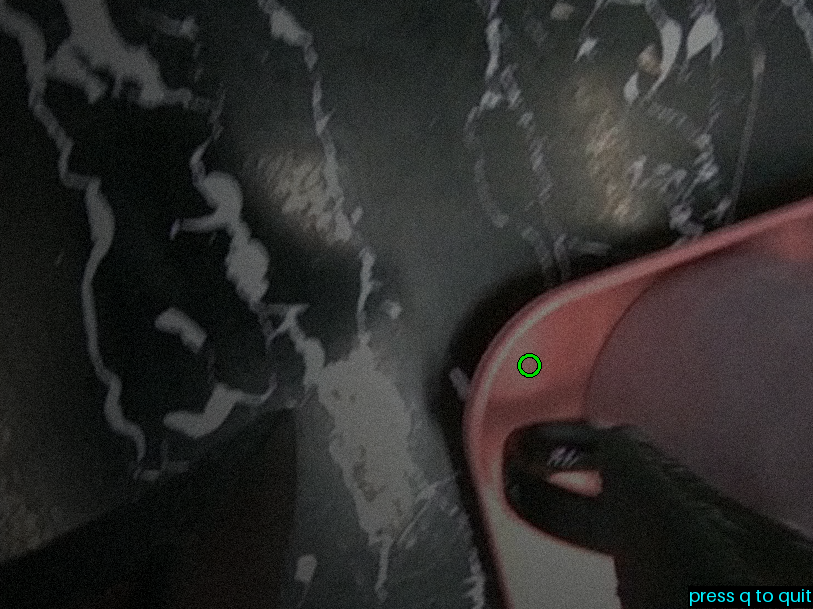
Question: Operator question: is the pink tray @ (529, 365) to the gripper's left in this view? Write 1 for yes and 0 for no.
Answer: 0

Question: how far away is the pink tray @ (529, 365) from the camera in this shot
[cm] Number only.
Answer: 21.7

